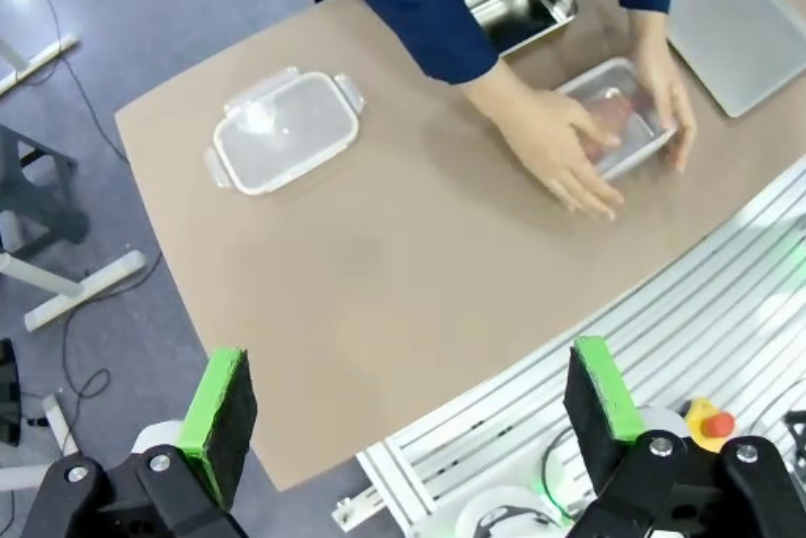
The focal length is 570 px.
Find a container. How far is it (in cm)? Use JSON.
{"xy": [294, 121], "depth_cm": 76.9}
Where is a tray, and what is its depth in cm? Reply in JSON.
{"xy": [516, 3], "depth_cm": 83.7}
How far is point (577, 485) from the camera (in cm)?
72.3
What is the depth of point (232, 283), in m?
0.70
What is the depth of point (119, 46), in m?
1.89
